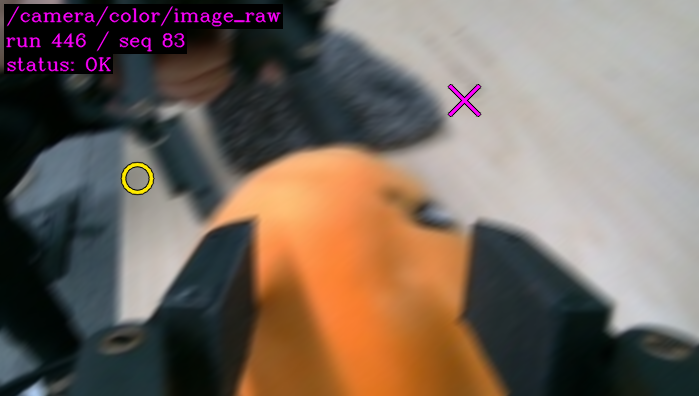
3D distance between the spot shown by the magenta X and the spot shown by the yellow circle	242 millimeters
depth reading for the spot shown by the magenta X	336 millimeters
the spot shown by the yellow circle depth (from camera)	340 millimeters
